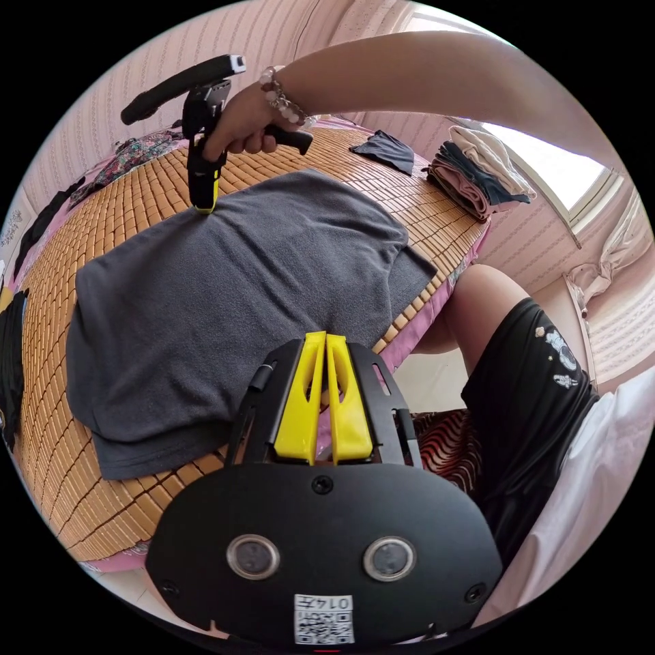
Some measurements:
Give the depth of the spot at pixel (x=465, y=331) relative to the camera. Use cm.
35.6 cm
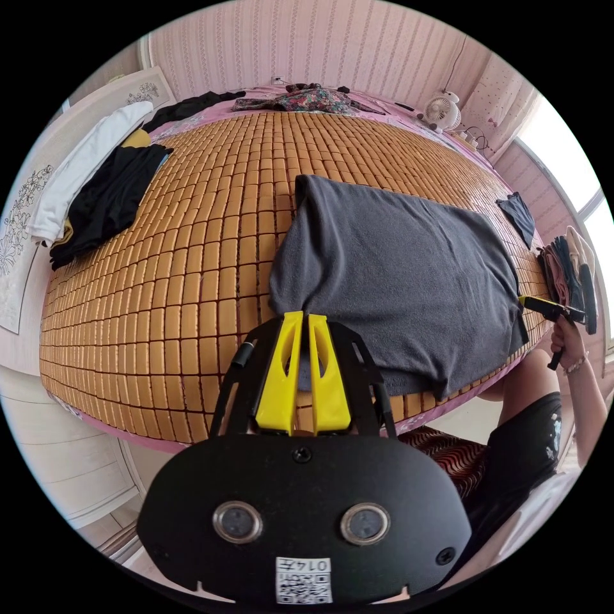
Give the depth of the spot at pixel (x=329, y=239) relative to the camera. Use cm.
23.6 cm
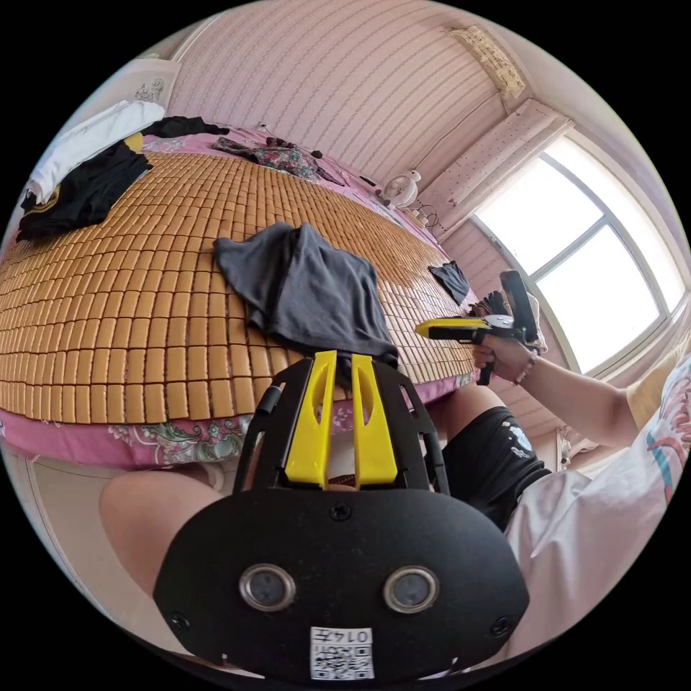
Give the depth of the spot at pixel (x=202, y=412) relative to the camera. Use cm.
19.2 cm
